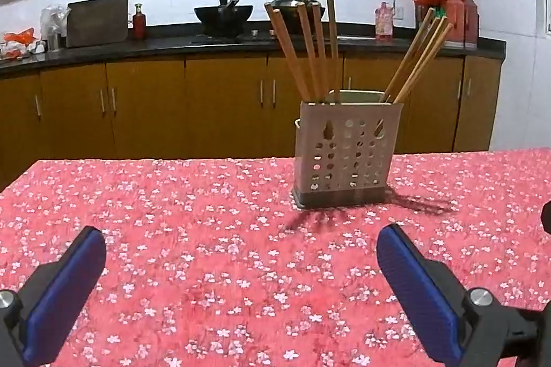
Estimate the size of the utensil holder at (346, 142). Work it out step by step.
Physical size ≈ 15.8 cm
Edge pixels: (344, 205), (349, 90)
Size in the image = sqrt((349 - 344)^2 + (205 - 90)^2) = 115 px
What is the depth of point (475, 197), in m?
0.421
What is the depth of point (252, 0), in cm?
194.0
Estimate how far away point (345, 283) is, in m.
0.293
